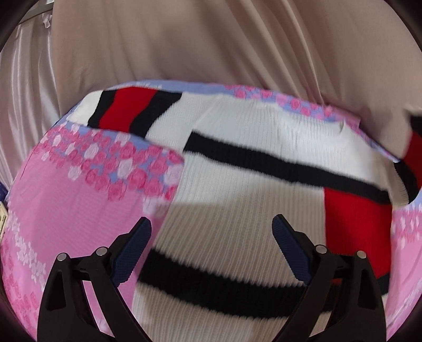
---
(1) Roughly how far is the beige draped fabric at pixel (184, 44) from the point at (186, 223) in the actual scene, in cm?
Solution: 44.7 cm
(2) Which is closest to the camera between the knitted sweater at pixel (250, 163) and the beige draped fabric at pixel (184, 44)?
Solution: The knitted sweater
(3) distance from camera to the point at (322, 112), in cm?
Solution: 31.8 cm
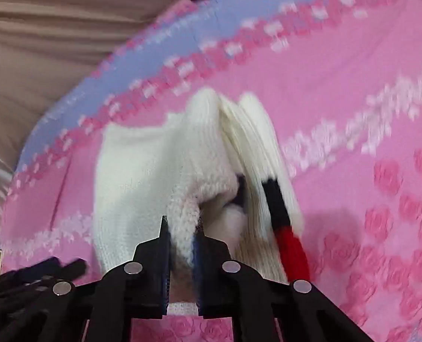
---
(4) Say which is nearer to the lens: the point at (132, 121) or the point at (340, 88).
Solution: The point at (340, 88)
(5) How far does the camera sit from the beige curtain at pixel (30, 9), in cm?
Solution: 39.5 cm
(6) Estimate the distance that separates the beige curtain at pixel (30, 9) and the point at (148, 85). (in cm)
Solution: 49.2 cm
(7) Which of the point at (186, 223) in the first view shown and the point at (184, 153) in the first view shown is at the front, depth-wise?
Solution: The point at (186, 223) in the first view shown
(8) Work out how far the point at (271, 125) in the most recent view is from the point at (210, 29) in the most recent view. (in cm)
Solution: 33.2 cm
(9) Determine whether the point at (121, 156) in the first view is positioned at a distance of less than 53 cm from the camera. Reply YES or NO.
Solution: YES
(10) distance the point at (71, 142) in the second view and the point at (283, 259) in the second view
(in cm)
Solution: 59.1 cm
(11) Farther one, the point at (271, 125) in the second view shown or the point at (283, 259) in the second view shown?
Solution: The point at (271, 125) in the second view shown
